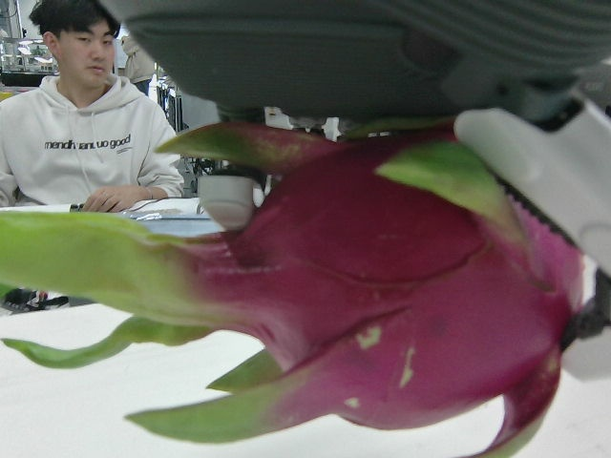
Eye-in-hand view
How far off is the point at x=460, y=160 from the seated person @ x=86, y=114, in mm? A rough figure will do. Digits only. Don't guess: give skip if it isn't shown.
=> 1447
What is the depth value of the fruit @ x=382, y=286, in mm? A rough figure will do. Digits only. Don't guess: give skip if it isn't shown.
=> 111
